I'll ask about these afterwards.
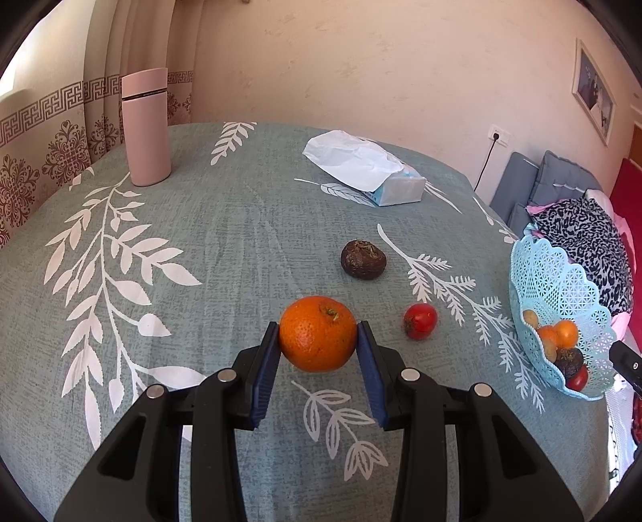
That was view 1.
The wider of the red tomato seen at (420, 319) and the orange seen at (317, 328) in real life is the orange.
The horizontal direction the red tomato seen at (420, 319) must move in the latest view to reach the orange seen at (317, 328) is left.
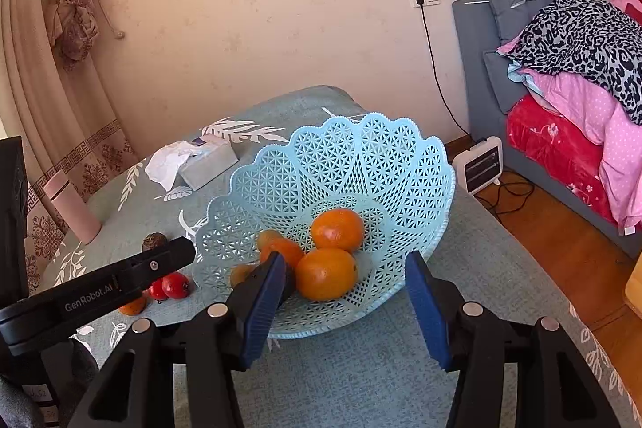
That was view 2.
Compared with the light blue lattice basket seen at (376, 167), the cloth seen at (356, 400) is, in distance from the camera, closer.
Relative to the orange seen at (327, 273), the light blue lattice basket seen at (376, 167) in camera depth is farther.
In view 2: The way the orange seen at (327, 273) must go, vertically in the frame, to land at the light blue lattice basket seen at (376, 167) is up.
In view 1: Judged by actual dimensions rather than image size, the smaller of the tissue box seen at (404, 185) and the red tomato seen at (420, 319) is the red tomato.
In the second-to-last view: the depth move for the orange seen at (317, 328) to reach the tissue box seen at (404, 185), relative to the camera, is farther
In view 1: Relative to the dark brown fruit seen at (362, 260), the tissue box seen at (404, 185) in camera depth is farther.
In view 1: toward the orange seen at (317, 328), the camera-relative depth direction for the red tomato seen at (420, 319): closer
